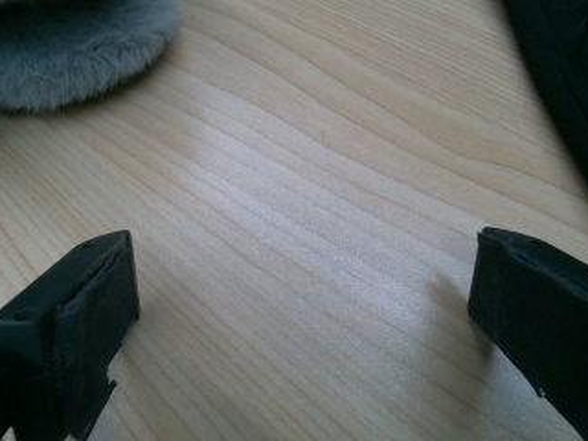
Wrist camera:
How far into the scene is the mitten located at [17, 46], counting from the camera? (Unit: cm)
Estimated at 11.8 cm.
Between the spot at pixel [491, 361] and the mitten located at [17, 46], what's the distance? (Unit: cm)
Approximately 16.0 cm.
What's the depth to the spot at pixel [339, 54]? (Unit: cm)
Maybe 14.6 cm.
